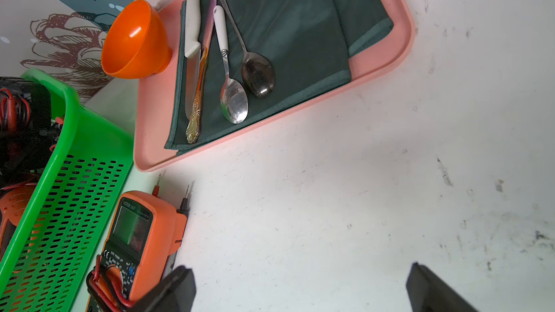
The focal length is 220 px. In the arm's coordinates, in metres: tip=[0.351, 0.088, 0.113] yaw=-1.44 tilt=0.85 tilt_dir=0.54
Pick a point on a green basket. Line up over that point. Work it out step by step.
Green basket: at (48, 255)
Where the gripper would land: (351, 250)
Error right in the image ≈ -0.363 m
Error up in the image ≈ -0.019 m
Image right, in the arm's axes = (cos(yaw), sin(yaw)) = (cos(-1.44), sin(-1.44)) = (0.130, -0.991)
Image up, in the arm's axes = (-sin(yaw), cos(yaw)) = (0.991, 0.130)
Move = error right × image right + error up × image up = -0.363 × (0.130, -0.991) + (-0.019) × (0.991, 0.130) = (-0.066, 0.357) m
Target = tip + move = (0.351, 0.088) + (-0.066, 0.357) = (0.285, 0.445) m
Distance to move = √((-0.066)² + 0.357²) = 0.363 m
Already lined up (within 0.02 m)? 0.363 ≥ 0.02, so no
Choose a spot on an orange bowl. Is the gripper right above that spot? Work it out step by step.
Orange bowl: at (132, 35)
Where the gripper would land: (351, 250)
Error right in the image ≈ -0.312 m
Error up in the image ≈ 0.277 m
Image right, in the arm's axes = (cos(yaw), sin(yaw)) = (cos(-1.44), sin(-1.44)) = (0.130, -0.991)
Image up, in the arm's axes = (-sin(yaw), cos(yaw)) = (0.991, 0.130)
Move = error right × image right + error up × image up = -0.312 × (0.130, -0.991) + 0.277 × (0.991, 0.130) = (0.234, 0.345) m
Target = tip + move = (0.351, 0.088) + (0.234, 0.345) = (0.585, 0.433) m
Distance to move = √(0.234² + 0.345²) = 0.417 m
Lined up (within 0.02 m)? 0.417 ≥ 0.02, so no
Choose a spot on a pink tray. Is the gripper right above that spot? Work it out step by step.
Pink tray: at (371, 63)
Where the gripper would land: (351, 250)
Error right in the image ≈ 0.031 m
Error up in the image ≈ 0.156 m
Image right, in the arm's axes = (cos(yaw), sin(yaw)) = (cos(-1.44), sin(-1.44)) = (0.130, -0.991)
Image up, in the arm's axes = (-sin(yaw), cos(yaw)) = (0.991, 0.130)
Move = error right × image right + error up × image up = 0.031 × (0.130, -0.991) + 0.156 × (0.991, 0.130) = (0.159, -0.010) m
Target = tip + move = (0.351, 0.088) + (0.159, -0.010) = (0.510, 0.078) m
Distance to move = √(0.159² + (-0.010)²) = 0.159 m
Lined up (within 0.02 m)? 0.159 ≥ 0.02, so no
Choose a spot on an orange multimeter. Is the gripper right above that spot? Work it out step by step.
Orange multimeter: at (148, 223)
Where the gripper would land: (351, 250)
Error right in the image ≈ -0.202 m
Error up in the image ≈ 0.018 m
Image right, in the arm's axes = (cos(yaw), sin(yaw)) = (cos(-1.44), sin(-1.44)) = (0.130, -0.991)
Image up, in the arm's axes = (-sin(yaw), cos(yaw)) = (0.991, 0.130)
Move = error right × image right + error up × image up = -0.202 × (0.130, -0.991) + 0.018 × (0.991, 0.130) = (-0.008, 0.203) m
Target = tip + move = (0.351, 0.088) + (-0.008, 0.203) = (0.343, 0.291) m
Distance to move = √((-0.008)² + 0.203²) = 0.203 m
Lined up (within 0.02 m)? 0.203 ≥ 0.02, so no
